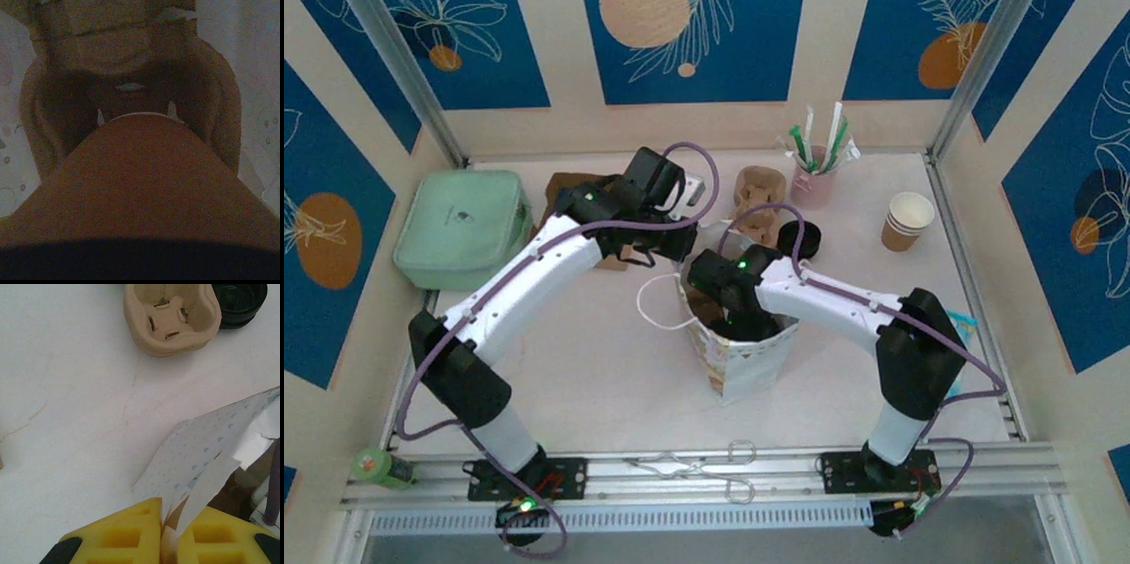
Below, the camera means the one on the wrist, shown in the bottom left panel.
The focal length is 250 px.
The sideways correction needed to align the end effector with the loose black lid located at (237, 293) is 10.1 centimeters right.
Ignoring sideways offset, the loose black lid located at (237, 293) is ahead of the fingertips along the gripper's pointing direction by 32.4 centimeters.
